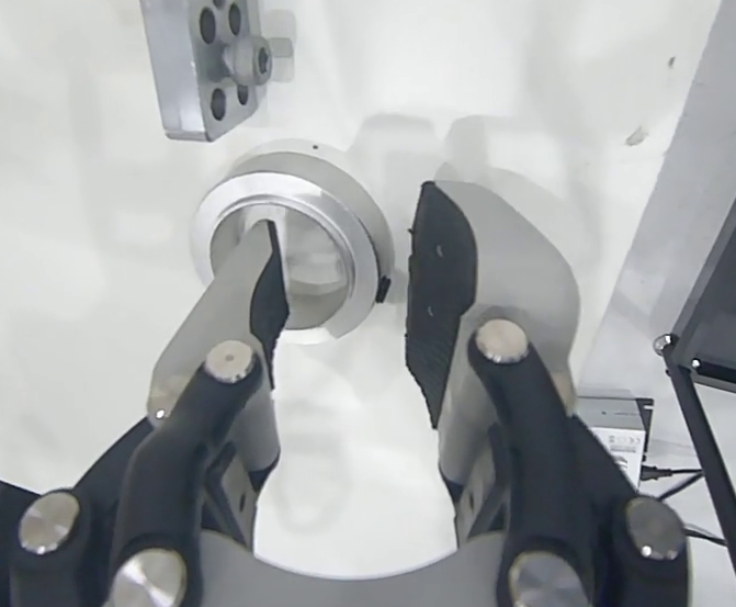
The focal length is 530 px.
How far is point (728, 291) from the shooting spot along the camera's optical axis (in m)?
0.688

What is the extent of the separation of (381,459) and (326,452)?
0.76 inches

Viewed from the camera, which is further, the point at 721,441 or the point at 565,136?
the point at 721,441

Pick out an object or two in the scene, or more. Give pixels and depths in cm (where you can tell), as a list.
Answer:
- drilled bracket [200, 34]: 9.5 cm
- metal ring [315, 163]

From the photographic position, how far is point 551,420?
78 mm

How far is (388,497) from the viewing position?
195mm

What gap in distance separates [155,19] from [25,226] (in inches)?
4.00

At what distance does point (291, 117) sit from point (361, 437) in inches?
4.18

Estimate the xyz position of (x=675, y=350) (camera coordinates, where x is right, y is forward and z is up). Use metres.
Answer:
(0.448, 0.764, -0.070)

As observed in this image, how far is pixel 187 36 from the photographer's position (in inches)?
3.53

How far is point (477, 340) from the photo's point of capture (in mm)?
86

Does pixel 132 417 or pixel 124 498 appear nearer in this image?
pixel 124 498

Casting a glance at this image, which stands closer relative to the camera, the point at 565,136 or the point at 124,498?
the point at 124,498

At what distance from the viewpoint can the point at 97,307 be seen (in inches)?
6.79

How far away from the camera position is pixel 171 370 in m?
0.091

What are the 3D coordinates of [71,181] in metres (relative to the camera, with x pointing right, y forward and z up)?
(-0.085, 0.145, 0.035)

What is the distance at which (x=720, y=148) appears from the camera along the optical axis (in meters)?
0.629

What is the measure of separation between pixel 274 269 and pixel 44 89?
84 mm
